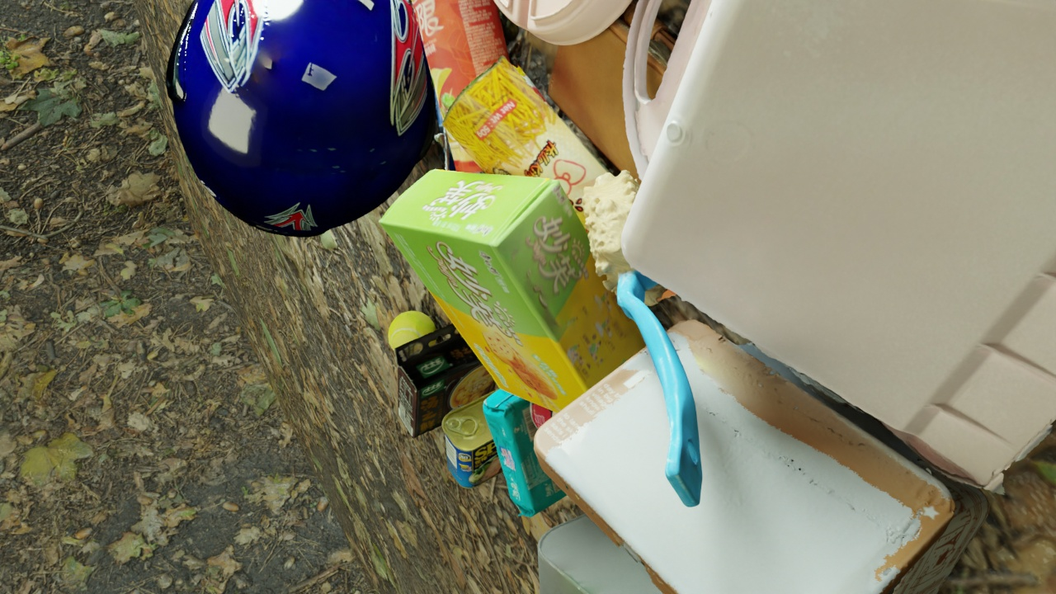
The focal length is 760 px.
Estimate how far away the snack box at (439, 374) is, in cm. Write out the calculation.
Edge pixels: (398, 415), (479, 362)
True span ≈ 11.5 cm
Span in the image = √((479 − 398)² + (415 − 362)²) = 97 px
Distance from the camera = focal length × true span / span in the image = 760 × 11.5 / 97 = 90.1 cm
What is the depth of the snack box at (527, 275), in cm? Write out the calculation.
Edge pixels: (429, 170), (589, 388)
True span ≈ 21.3 cm
Span in the image = √((589 − 429)² + (388 − 170)²) = 270 px
Distance from the camera = focal length × true span / span in the image = 760 × 21.3 / 270 = 60.0 cm
